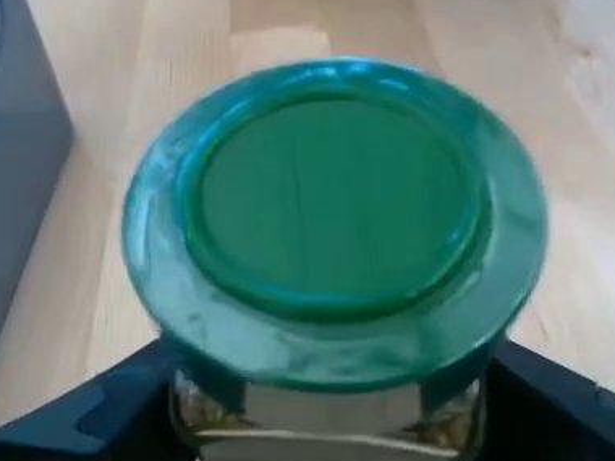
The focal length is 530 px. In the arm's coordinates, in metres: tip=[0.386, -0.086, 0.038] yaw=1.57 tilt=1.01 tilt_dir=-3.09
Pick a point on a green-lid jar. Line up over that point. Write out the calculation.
Green-lid jar: pixel (335, 270)
Where the gripper would land: (329, 342)
Error right in the picture ~ 0.000 m
Error up in the picture ~ -0.020 m, after correcting for the viewing angle (in raw pixels, the point is above the landing spot)
Picture right, in the arm's axes = (cos(yaw), sin(yaw)) = (cos(1.57), sin(1.57)) = (0.001, 1.000)
Picture up, in the arm's axes = (-sin(yaw), cos(yaw)) = (-1.000, 0.001)
Move = error right * picture right + error up * picture up = 0.000 * (0.001, 1.000) + (-0.020) * (-1.000, 0.001) = (0.020, 0.000) m
New position = tip + move = (0.386, -0.086) + (0.020, 0.000) = (0.406, -0.086) m
Length of the move = sqrt(0.020**2 + 0.000**2) = 0.02000 m
Lined up to begin with (within 0.02 m)? 0.02000 >= 0.02, so no
